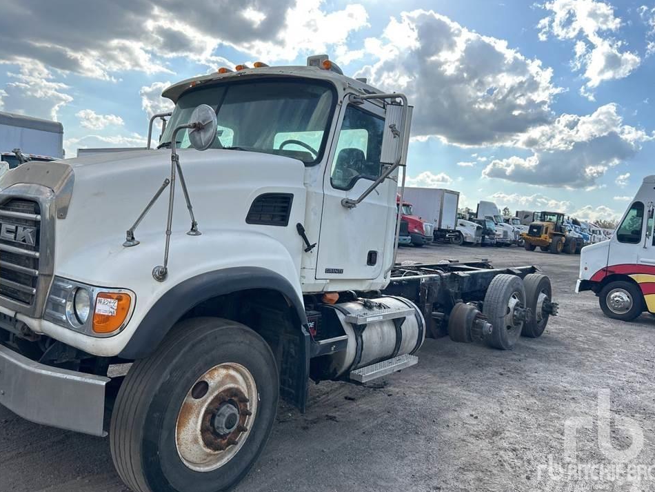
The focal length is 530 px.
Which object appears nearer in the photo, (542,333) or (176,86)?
(176,86)

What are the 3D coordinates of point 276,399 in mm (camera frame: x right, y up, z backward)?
(-339, -1030, -3577)

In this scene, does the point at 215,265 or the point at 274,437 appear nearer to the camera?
the point at 215,265

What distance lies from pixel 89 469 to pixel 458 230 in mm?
30798

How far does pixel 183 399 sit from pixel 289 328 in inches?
41.3

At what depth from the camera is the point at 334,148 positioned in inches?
168

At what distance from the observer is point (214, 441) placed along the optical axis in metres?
3.19

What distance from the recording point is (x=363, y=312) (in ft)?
15.5

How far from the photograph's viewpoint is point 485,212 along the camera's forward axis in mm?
40228

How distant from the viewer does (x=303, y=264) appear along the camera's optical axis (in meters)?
4.14

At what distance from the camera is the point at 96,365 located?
10.5 ft

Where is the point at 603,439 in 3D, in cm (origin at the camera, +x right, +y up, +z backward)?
(238, -167, -460)

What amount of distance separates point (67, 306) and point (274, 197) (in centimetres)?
158

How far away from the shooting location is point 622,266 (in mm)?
10691

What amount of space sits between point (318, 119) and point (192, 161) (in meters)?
1.24

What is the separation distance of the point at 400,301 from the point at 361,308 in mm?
811

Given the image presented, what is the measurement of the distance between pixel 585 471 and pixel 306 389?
2.19 metres

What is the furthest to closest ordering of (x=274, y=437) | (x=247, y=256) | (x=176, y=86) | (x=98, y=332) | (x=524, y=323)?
(x=524, y=323) → (x=176, y=86) → (x=274, y=437) → (x=247, y=256) → (x=98, y=332)

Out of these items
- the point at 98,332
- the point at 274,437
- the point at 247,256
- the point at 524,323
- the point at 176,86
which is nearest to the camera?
the point at 98,332

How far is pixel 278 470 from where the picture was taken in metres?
3.65

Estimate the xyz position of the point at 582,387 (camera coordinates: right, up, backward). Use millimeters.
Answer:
(2899, -1607, -6068)

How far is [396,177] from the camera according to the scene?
4.99m

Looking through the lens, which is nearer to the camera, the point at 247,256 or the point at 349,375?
the point at 247,256
